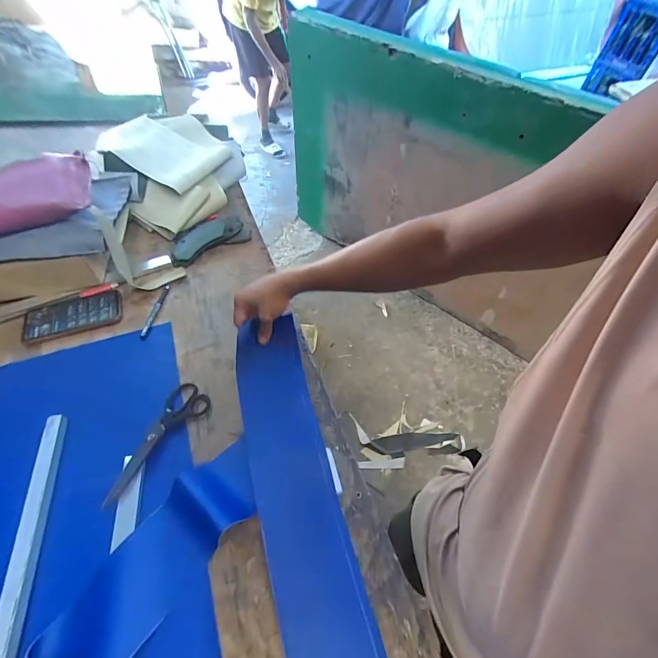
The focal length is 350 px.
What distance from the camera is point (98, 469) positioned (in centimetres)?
53.4

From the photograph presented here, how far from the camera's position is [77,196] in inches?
26.21

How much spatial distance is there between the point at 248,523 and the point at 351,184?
1.638m

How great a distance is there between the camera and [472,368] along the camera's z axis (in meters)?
1.671

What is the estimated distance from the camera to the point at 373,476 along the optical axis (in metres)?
1.356

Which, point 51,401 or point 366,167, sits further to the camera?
point 366,167

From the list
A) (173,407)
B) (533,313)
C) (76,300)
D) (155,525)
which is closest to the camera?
(155,525)

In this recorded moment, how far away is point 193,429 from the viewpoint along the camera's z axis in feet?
1.803

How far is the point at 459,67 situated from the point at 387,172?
1.789 ft

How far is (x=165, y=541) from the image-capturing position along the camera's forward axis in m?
0.470

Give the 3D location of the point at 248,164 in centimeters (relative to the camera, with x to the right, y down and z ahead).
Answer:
(-60.2, -122.2, 259.3)

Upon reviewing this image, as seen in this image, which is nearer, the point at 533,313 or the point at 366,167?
the point at 533,313

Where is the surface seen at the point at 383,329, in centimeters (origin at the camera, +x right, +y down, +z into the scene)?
(27.1, 0.1, 174.7)

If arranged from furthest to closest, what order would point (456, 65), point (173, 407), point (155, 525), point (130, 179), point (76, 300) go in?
point (456, 65), point (130, 179), point (76, 300), point (173, 407), point (155, 525)

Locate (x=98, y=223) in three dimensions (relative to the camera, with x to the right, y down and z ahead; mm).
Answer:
(-426, -194, 644)

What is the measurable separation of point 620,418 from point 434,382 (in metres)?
1.468

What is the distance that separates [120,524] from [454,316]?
5.358 feet

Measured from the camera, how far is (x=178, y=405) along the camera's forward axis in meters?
0.568

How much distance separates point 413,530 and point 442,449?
3.299 feet

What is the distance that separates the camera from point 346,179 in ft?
5.698

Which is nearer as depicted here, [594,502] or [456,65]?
[594,502]

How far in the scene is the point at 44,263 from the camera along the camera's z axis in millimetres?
684

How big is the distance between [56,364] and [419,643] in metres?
0.693
